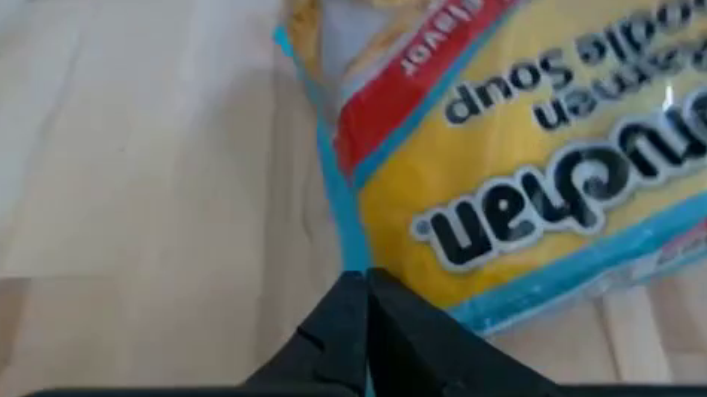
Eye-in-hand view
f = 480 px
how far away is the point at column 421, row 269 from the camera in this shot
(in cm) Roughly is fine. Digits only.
10

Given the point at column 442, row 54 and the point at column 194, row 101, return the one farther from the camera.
point at column 194, row 101

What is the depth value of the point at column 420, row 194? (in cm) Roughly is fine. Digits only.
11

